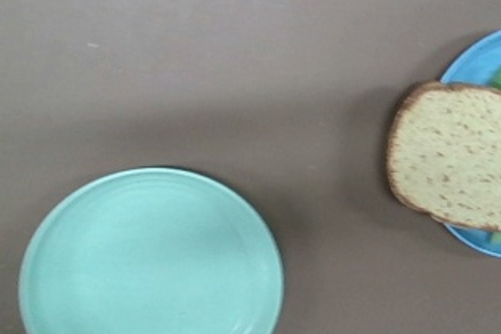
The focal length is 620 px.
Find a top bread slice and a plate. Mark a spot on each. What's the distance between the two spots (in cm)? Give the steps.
Top bread slice: pixel (481, 159), depth ≈ 47.8 cm
Plate: pixel (150, 278), depth ≈ 49.8 cm
Difference across the image ≈ 27.8 cm
Depth difference = 49.8 - 47.8 = 2.0 cm
Total distance = sqrt(difference across the image^2 + depth difference^2) = sqrt(27.8^2 + 2.0^2) = 27.9 cm
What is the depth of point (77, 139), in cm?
47.7
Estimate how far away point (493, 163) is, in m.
0.477
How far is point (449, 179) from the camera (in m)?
0.482
